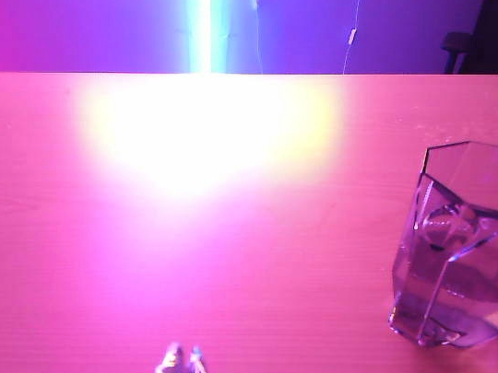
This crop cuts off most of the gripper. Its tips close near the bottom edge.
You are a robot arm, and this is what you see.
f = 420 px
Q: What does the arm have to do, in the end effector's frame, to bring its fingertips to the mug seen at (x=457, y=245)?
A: 11.3 centimeters to the right; 3.3 centimeters down; 9.3 centimeters forward
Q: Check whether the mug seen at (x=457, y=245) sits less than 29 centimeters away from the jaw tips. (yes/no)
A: yes
